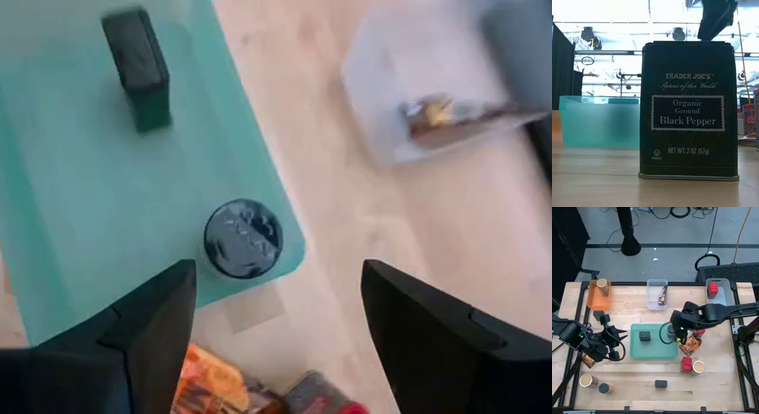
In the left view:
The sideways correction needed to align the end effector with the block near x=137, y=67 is 8.0 cm to the left.
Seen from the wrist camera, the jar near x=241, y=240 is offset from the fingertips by 1.2 cm to the left.
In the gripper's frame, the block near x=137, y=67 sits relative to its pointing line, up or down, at 5.7 cm up.
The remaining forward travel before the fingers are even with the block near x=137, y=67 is 16.1 cm.
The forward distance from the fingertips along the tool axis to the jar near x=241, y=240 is 8.8 cm.
